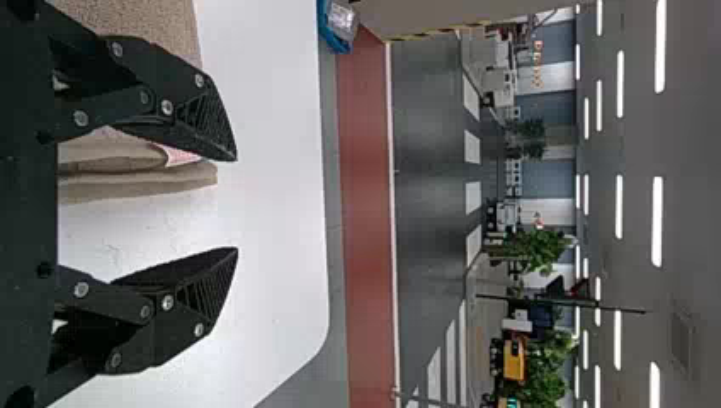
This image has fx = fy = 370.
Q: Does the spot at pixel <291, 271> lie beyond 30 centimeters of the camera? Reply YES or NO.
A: YES
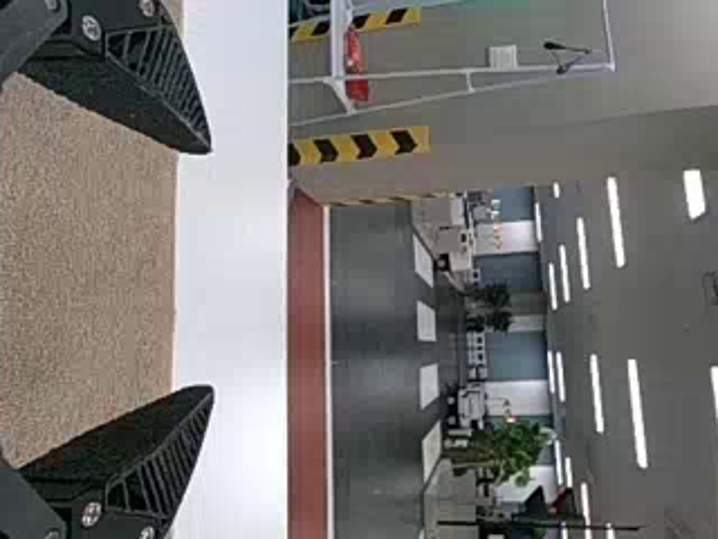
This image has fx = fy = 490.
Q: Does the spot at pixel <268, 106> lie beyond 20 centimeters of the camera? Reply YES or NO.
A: YES
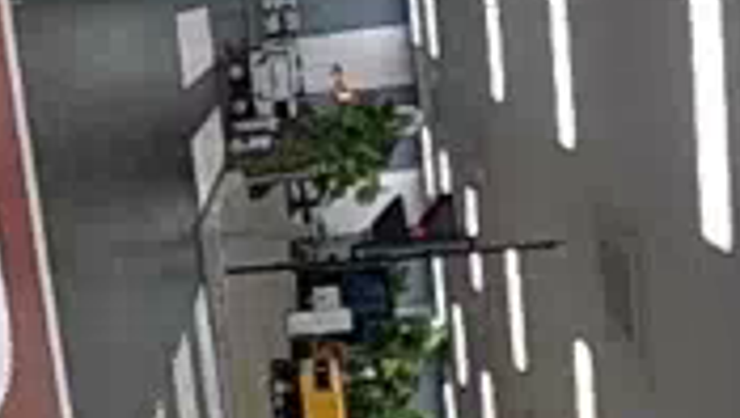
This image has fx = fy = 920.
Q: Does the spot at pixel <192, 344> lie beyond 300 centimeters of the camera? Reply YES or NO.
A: YES
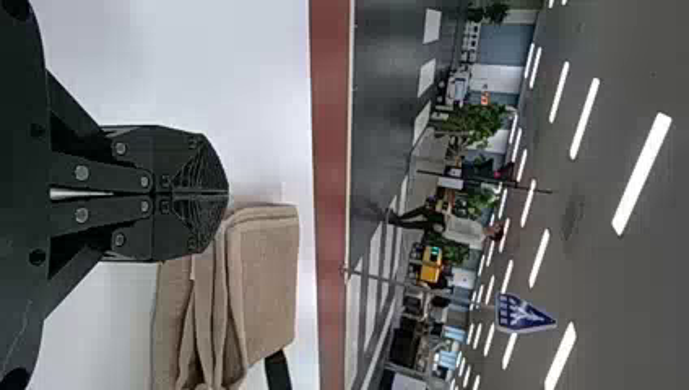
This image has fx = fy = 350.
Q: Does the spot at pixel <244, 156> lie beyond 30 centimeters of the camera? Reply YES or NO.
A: YES
